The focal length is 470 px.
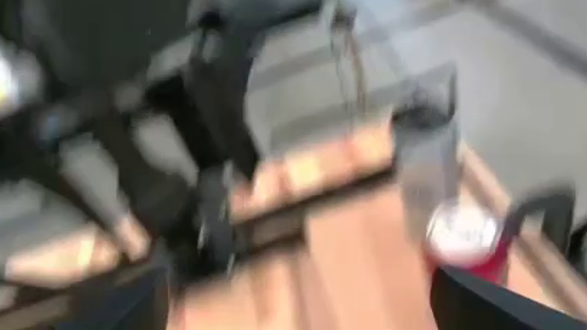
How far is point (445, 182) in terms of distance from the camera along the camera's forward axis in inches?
17.01

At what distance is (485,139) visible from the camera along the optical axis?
1889mm

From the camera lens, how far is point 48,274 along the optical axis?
2.387ft

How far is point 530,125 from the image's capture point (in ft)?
6.134

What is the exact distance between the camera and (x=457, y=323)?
9.5 cm

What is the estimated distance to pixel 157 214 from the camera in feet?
1.758

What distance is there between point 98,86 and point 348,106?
224.6 cm

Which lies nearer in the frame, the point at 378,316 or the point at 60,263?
the point at 378,316

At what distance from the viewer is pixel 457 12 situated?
274.4 centimetres

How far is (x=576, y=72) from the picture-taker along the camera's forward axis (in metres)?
2.043

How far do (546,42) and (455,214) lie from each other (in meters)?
2.236

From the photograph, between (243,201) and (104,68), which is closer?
(104,68)

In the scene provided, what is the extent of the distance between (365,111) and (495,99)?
576 mm

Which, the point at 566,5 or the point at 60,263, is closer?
the point at 60,263

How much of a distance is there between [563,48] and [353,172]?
1.945 metres

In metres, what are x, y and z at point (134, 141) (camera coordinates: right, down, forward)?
(-0.175, -0.025, 0.505)

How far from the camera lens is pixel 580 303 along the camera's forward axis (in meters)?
0.448

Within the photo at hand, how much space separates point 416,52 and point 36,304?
7.462 ft

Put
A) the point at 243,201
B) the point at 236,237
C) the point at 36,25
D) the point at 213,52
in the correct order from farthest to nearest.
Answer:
the point at 243,201, the point at 236,237, the point at 213,52, the point at 36,25

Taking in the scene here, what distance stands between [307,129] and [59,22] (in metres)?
2.180

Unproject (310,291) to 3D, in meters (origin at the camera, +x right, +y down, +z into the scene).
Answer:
(0.021, 0.157, 0.565)

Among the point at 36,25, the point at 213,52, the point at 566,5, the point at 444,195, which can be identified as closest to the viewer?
the point at 36,25

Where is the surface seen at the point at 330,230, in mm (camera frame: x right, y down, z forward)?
(45, 81, 570)
